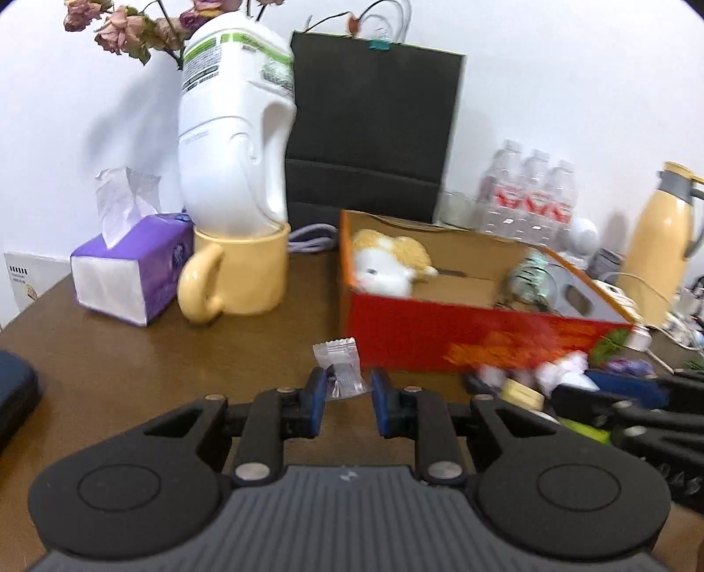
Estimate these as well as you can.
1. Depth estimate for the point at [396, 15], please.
401 mm
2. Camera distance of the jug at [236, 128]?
225 mm
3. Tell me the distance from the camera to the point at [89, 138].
493 mm
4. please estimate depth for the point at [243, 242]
267 mm
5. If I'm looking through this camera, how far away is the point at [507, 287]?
425 mm
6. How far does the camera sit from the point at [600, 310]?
323 mm
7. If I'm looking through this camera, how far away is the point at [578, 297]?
370 mm
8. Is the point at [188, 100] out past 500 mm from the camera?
no
